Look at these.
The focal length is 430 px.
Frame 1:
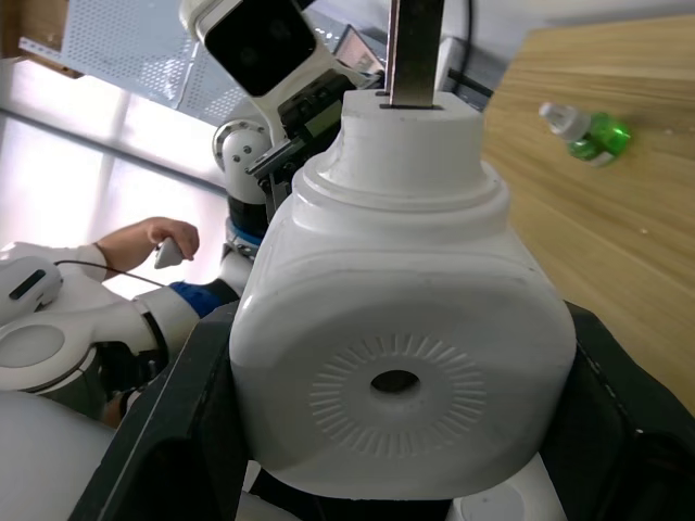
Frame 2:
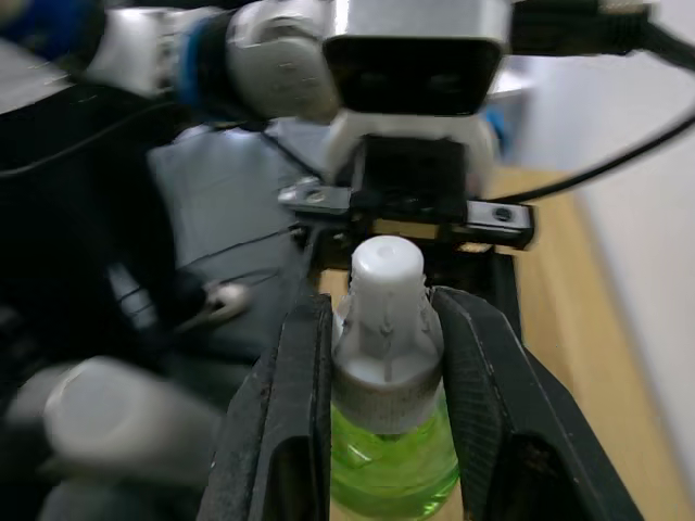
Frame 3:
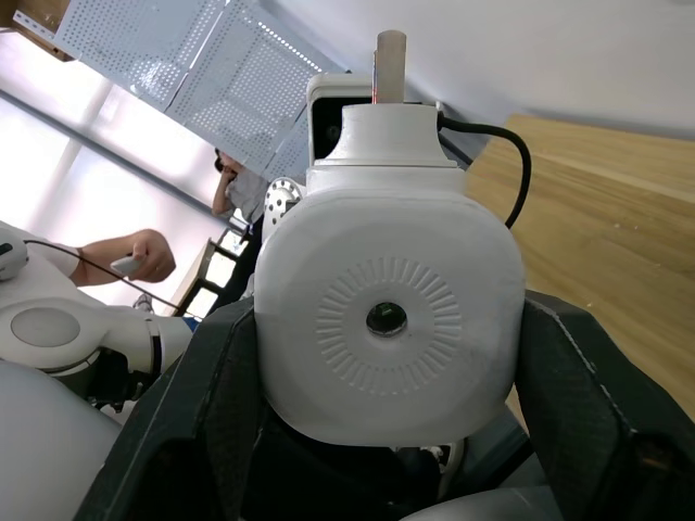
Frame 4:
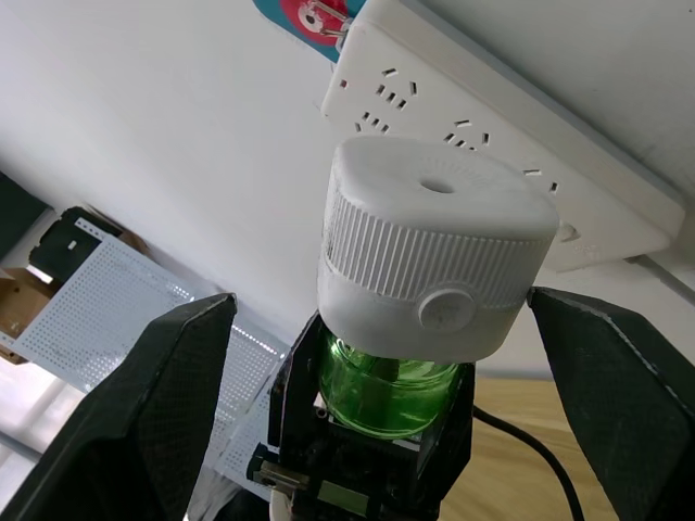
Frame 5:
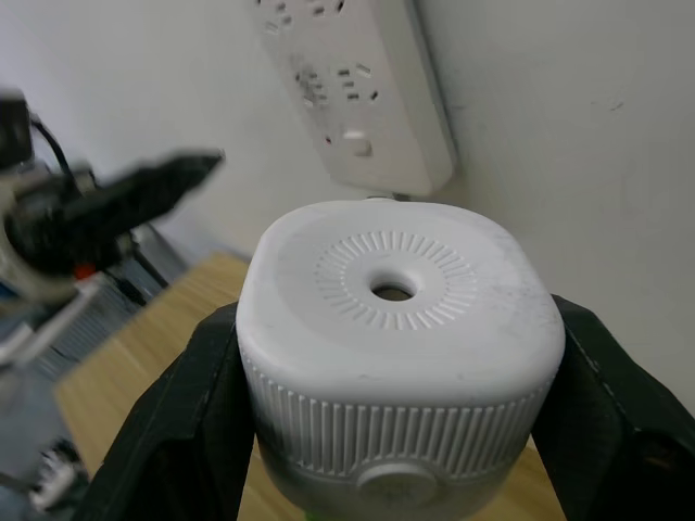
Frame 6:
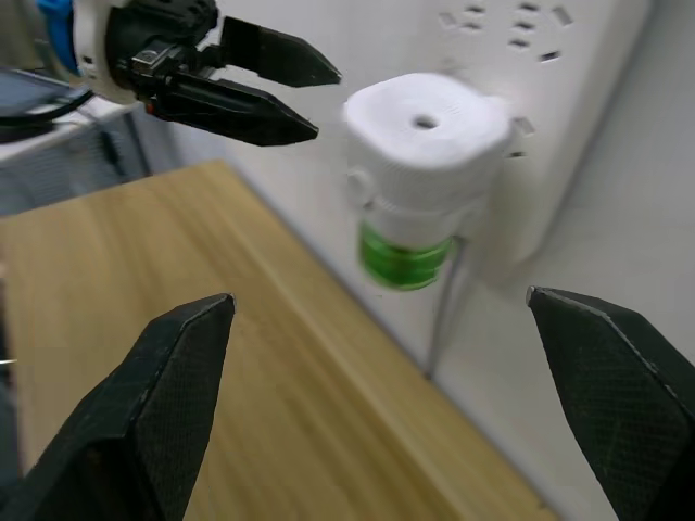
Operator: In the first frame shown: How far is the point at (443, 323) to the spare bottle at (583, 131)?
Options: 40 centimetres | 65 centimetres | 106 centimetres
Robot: 40 centimetres
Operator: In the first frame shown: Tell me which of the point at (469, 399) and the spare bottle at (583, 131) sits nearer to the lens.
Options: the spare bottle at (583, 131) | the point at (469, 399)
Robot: the point at (469, 399)
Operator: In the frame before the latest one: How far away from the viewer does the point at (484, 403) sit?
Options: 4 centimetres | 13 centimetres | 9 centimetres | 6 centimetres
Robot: 6 centimetres
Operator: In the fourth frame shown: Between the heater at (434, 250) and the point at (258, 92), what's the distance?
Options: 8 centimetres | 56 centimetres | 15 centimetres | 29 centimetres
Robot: 29 centimetres
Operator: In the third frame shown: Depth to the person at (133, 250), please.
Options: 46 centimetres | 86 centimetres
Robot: 86 centimetres
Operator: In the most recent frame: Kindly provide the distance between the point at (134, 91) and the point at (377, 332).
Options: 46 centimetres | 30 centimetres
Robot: 30 centimetres
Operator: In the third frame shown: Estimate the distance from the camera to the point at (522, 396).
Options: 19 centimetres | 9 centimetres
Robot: 9 centimetres
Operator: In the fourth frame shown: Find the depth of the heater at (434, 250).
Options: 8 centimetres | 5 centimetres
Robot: 8 centimetres
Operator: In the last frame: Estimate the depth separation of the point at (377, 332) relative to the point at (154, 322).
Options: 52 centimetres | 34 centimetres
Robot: 34 centimetres
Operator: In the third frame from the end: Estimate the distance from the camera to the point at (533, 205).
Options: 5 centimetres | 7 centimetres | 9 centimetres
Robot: 9 centimetres
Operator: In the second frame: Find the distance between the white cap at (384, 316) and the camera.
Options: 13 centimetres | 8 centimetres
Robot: 8 centimetres
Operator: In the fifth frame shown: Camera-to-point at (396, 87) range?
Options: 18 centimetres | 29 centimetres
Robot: 18 centimetres
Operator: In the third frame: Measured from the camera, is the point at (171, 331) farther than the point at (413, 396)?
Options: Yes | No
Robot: Yes
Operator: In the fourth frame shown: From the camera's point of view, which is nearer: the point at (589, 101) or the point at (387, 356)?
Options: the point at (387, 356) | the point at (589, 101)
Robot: the point at (387, 356)
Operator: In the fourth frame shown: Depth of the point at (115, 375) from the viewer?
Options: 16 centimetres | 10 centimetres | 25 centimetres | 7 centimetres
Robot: 7 centimetres
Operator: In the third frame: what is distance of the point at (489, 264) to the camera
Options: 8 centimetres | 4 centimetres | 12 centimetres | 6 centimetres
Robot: 8 centimetres
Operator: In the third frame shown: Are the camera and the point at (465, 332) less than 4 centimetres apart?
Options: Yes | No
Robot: No
